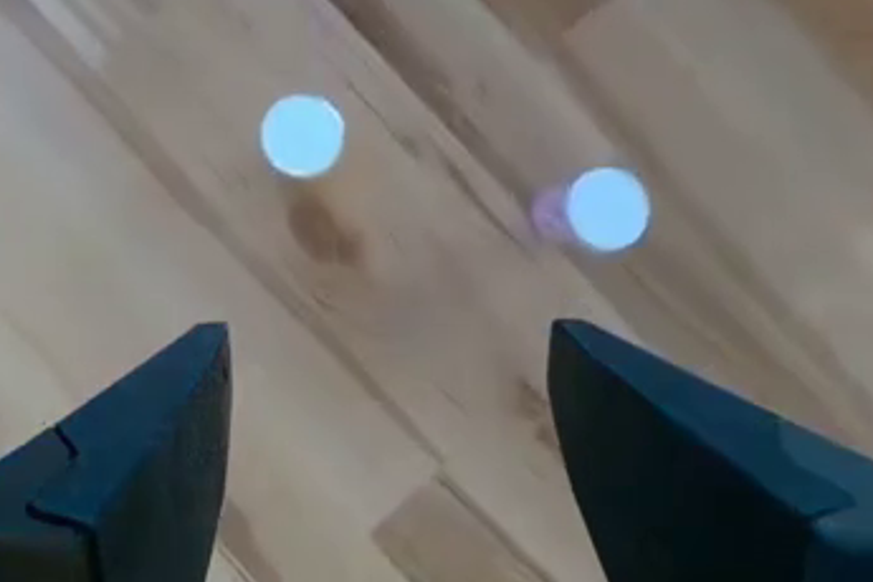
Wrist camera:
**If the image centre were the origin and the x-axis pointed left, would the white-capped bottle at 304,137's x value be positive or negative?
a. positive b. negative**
a.

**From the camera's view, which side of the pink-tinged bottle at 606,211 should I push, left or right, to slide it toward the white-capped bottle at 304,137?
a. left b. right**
b.

